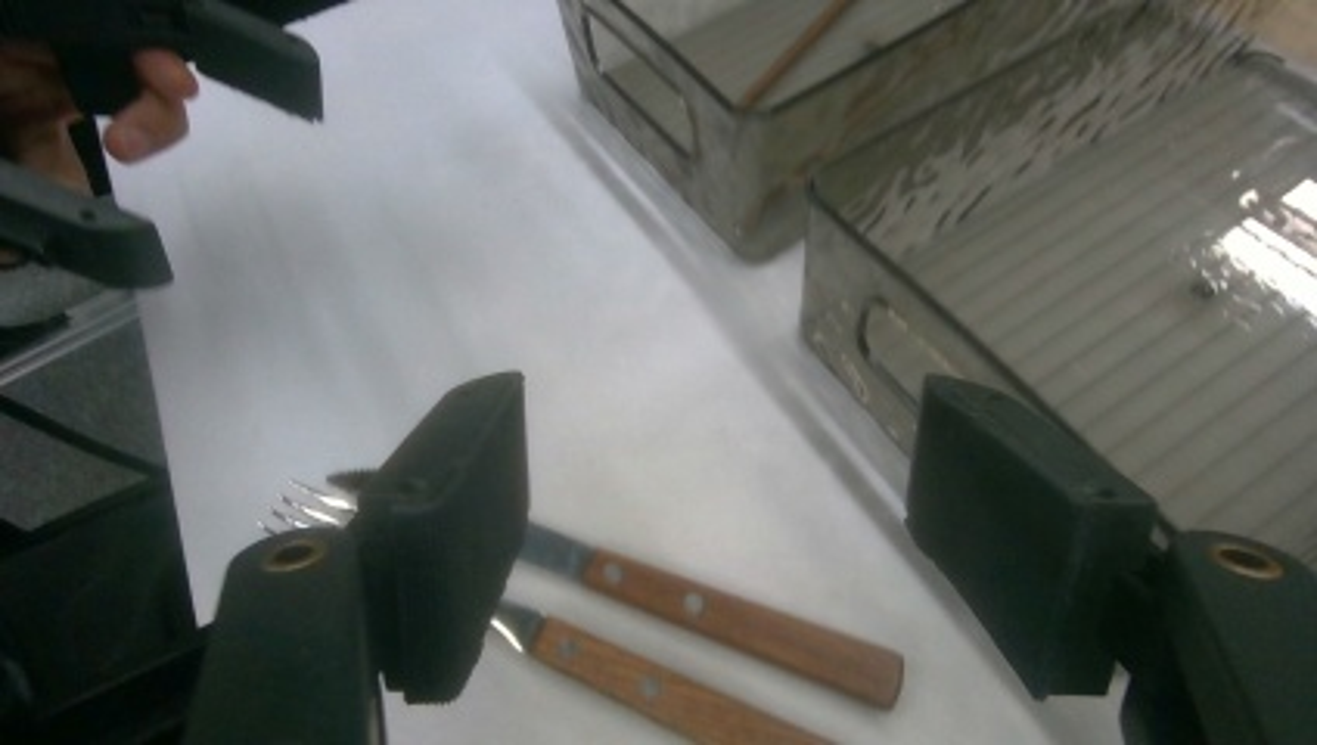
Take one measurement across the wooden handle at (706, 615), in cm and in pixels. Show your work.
Actual size ≈ 9.7 cm
Edges: (585, 573), (898, 683)
Size in pixels = √((898 − 585)² + (683 − 573)²) = 332 px
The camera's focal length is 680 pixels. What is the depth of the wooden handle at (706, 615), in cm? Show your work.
Distance = focal length × actual size / size in pixels = 680 × 9.7 / 332 = 19.9 cm
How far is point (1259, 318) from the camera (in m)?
0.238
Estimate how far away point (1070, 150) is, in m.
0.278
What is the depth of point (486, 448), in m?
0.077
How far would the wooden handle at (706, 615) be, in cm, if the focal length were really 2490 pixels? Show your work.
Distance = focal length × actual size / size in pixels = 2490 × 9.7 / 332 = 72.8 cm
